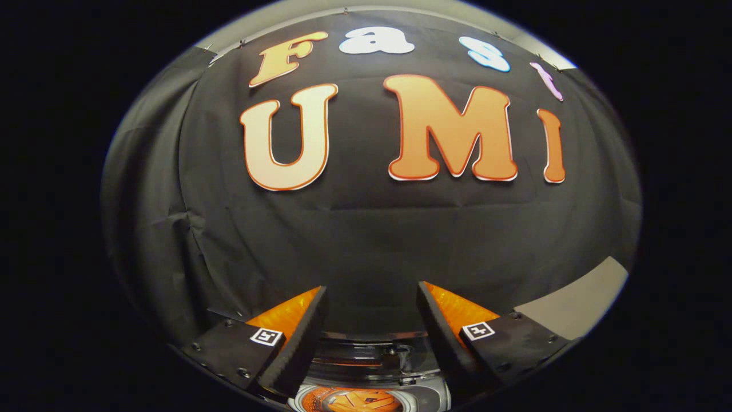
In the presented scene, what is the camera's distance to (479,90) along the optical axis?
0.32m

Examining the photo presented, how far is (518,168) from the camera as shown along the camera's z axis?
15.10 inches

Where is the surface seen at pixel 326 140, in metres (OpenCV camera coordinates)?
(-0.106, -0.199, 0.405)

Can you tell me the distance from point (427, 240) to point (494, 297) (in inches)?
16.52

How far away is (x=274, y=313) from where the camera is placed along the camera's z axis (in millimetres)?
94

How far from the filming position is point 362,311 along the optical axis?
561 millimetres

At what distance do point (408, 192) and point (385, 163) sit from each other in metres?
0.09

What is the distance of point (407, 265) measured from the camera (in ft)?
1.60

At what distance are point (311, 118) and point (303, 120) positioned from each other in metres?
0.02

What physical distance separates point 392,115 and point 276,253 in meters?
0.56

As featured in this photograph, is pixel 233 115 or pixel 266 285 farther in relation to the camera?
pixel 266 285

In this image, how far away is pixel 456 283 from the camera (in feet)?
1.64

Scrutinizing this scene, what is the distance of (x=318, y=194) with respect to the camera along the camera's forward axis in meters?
0.45

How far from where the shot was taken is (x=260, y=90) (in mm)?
370

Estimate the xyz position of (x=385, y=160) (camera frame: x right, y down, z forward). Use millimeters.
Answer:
(33, -138, 409)

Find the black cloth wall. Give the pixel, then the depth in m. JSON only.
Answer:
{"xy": [366, 240], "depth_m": 0.475}

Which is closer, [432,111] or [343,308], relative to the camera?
[432,111]

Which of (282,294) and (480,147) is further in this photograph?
(282,294)
